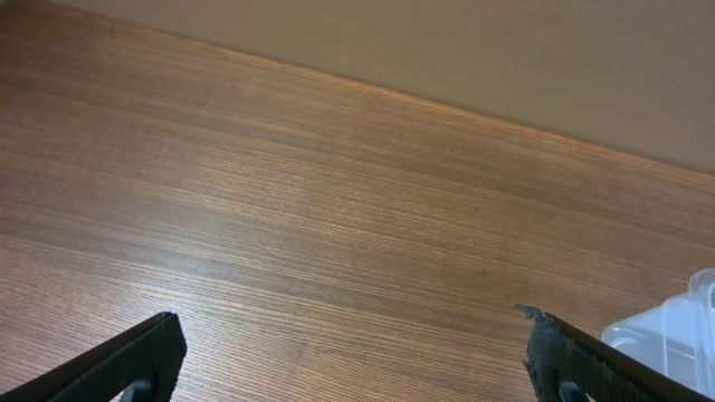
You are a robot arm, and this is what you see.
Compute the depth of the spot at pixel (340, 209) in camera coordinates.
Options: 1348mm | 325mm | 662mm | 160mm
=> 325mm
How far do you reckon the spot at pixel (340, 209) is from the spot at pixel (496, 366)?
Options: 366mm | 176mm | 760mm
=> 176mm
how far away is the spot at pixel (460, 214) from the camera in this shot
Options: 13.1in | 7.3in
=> 13.1in
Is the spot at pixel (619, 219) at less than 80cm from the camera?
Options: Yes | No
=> Yes
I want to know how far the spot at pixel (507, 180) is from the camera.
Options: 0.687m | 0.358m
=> 0.358m
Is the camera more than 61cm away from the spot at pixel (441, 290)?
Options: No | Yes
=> No
